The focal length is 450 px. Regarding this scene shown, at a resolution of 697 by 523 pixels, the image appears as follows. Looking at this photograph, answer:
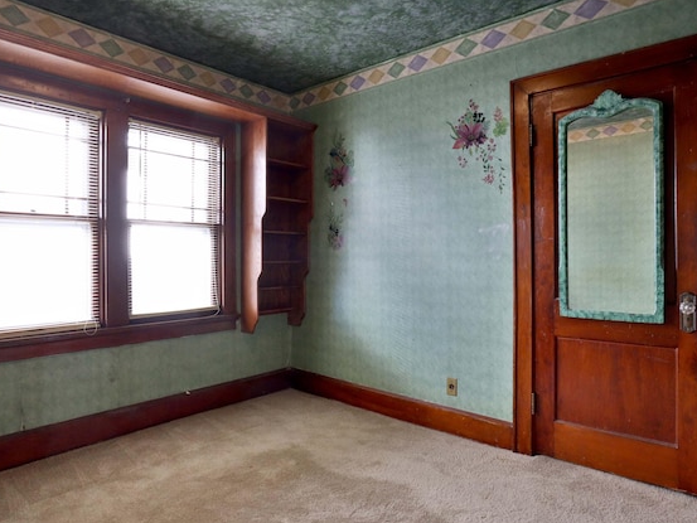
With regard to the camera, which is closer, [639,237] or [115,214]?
[639,237]

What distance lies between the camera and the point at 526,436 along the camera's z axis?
2.78 metres

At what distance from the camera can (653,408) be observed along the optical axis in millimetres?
2431

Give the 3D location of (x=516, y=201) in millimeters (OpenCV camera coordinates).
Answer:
(1028, -372, 2831)

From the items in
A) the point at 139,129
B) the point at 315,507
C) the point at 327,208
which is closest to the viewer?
the point at 315,507

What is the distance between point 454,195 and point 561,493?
5.99 feet

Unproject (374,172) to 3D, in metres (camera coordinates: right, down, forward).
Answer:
(0.20, -0.70, 3.54)

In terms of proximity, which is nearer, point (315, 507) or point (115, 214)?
point (315, 507)

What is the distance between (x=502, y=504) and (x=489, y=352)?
38.2 inches

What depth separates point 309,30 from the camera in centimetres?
295

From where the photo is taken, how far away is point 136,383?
122 inches

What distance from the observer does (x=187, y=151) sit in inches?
135

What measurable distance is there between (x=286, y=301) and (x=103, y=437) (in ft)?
5.80

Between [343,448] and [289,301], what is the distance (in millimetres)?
1576

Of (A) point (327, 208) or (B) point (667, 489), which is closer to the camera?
(B) point (667, 489)

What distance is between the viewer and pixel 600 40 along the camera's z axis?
2.55m

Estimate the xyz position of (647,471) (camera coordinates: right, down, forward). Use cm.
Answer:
(157, 111, 244)

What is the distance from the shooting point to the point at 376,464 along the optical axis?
2611 millimetres

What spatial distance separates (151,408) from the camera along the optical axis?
314cm

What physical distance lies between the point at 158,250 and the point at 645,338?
3103 millimetres

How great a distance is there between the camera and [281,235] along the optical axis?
4.03m

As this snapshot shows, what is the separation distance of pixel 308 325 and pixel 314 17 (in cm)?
243

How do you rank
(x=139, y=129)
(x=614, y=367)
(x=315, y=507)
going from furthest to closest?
1. (x=139, y=129)
2. (x=614, y=367)
3. (x=315, y=507)
